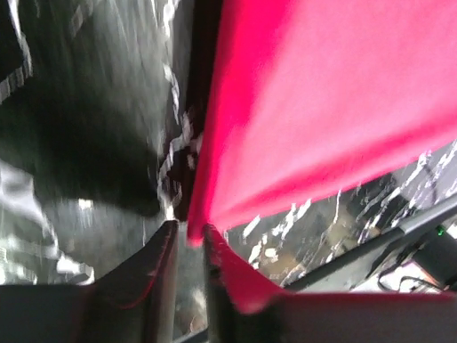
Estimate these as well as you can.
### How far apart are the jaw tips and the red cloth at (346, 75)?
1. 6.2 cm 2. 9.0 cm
2. 9.0 cm

